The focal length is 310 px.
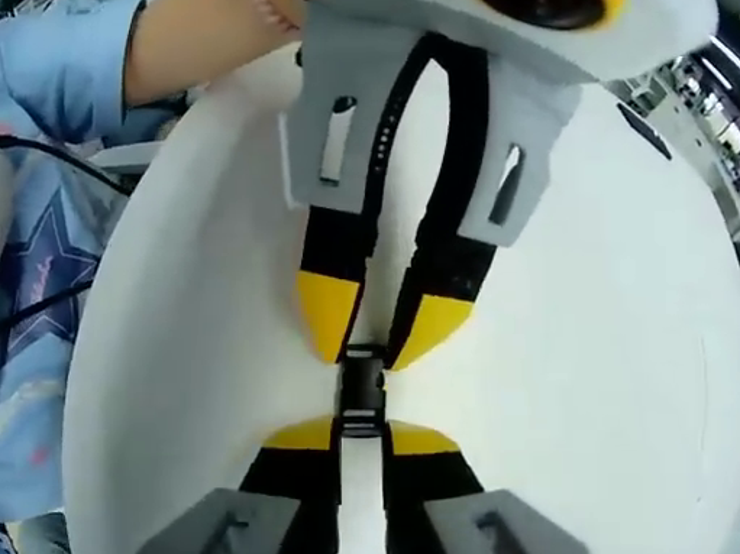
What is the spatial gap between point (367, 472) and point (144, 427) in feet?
0.352

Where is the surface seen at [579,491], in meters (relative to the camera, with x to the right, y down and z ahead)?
(0.128, 0.127, 0.116)

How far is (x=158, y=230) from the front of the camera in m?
0.140

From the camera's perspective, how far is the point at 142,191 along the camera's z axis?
0.148 meters

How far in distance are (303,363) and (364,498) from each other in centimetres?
6.7

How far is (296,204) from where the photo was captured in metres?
0.158

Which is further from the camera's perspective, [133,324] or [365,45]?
[133,324]

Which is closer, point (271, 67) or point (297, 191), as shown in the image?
point (297, 191)

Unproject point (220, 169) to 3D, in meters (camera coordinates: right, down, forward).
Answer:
(-0.089, -0.066, 0.160)

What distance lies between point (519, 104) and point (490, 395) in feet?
0.414

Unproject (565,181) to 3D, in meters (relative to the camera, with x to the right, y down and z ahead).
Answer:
(0.163, -0.081, 0.208)

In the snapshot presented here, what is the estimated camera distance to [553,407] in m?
0.135

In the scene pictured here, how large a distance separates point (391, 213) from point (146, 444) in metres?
0.176

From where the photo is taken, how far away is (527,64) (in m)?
0.060

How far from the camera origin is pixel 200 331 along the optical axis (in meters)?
0.125

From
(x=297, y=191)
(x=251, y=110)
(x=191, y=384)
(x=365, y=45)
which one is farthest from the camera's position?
(x=251, y=110)

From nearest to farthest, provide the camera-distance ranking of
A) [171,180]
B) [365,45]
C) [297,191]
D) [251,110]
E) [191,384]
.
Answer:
[365,45] < [297,191] < [191,384] < [171,180] < [251,110]

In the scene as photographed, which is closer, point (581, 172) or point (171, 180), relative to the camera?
point (171, 180)

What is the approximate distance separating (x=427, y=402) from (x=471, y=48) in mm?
138

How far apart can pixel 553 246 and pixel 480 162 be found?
13.1cm

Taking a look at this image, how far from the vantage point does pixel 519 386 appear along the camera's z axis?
0.137 metres

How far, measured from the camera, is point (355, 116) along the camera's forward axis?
0.077 m

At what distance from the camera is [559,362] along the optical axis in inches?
5.73
